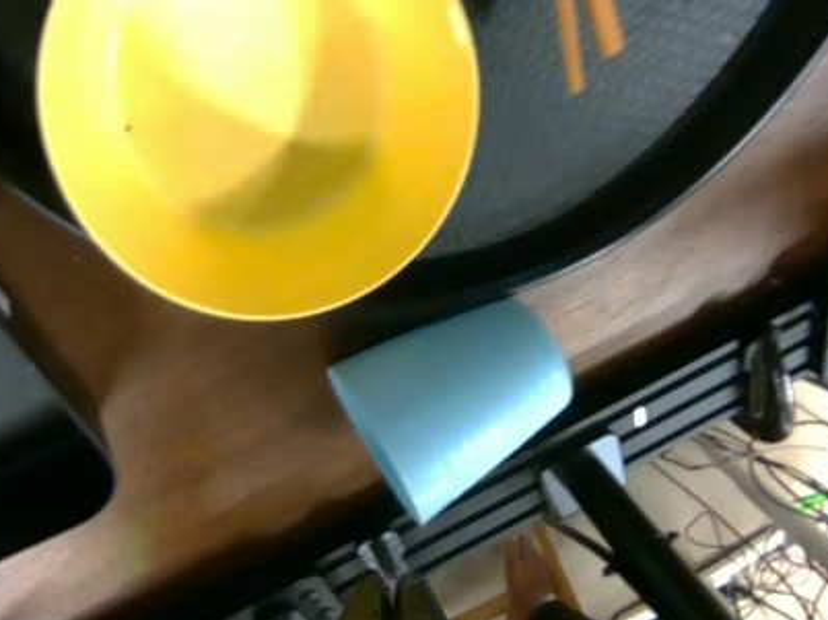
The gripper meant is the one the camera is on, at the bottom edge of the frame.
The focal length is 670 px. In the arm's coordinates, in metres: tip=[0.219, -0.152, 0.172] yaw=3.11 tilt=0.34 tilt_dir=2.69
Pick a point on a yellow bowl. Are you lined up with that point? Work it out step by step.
Yellow bowl: at (258, 122)
Spot straight below the gripper: (242, 200)
Offset right in the image ≈ 0.008 m
Offset up in the image ≈ 0.025 m
Image right, in the arm's axes = (cos(yaw), sin(yaw)) = (cos(3.11), sin(3.11)) = (-1.000, 0.032)
Image up, in the arm's axes = (-sin(yaw), cos(yaw)) = (-0.032, -1.000)
Move = offset right · image right + offset up · image up = 0.008 · (-1.000, 0.032) + 0.025 · (-0.032, -1.000) = (-0.009, -0.025) m
Goal = tip + move = (0.219, -0.152) + (-0.009, -0.025) = (0.210, -0.177) m
Distance to move = √((-0.009)² + (-0.025)²) = 0.027 m
Lined up (within 0.02 m)? 0.027 ≥ 0.02, so no
